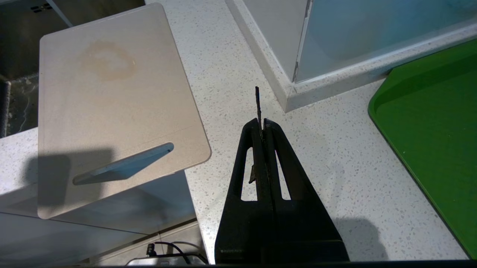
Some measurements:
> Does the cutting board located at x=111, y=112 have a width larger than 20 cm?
yep
